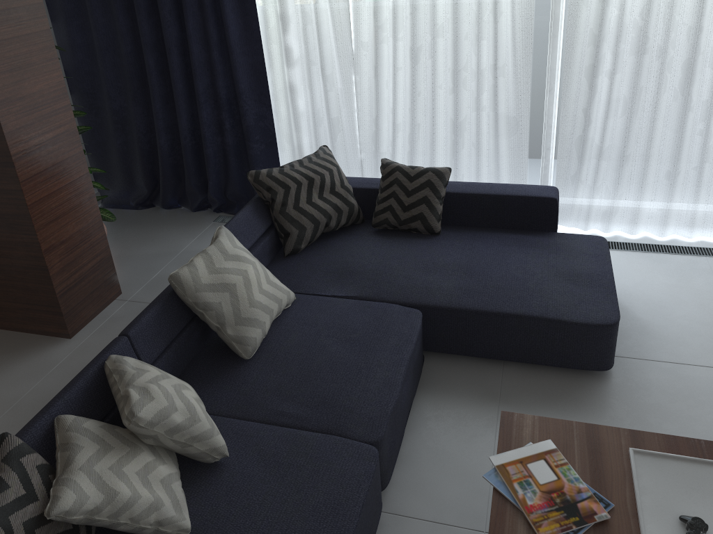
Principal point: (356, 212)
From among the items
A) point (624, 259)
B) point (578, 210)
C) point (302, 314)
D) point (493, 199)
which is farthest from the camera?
point (578, 210)

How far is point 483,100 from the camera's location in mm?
3853

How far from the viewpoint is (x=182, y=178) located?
471 centimetres

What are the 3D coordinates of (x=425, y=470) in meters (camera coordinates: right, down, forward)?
(0.26, 0.99, 2.34)

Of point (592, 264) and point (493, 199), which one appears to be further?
point (493, 199)

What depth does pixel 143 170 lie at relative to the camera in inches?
185

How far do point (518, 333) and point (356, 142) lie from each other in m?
1.92

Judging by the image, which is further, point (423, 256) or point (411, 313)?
point (423, 256)

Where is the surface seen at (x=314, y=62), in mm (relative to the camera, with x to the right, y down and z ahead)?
(-278, -992, 4062)

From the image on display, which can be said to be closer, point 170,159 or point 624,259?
point 624,259

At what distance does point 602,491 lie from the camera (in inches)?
71.2

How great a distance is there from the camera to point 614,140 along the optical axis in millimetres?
3707

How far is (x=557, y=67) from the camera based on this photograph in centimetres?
372

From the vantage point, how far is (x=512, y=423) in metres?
2.08

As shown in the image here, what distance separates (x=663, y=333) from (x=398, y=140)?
197cm

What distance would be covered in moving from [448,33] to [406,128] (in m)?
0.67

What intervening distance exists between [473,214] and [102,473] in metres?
2.35

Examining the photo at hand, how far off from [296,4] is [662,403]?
120 inches

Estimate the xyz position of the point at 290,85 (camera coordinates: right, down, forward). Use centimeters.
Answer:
(-45, -85, 412)

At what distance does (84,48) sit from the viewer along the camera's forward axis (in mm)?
4415

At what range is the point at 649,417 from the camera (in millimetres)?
2507

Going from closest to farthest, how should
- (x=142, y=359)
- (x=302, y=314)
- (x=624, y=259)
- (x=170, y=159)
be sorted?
(x=142, y=359) < (x=302, y=314) < (x=624, y=259) < (x=170, y=159)

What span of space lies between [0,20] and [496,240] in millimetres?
2605
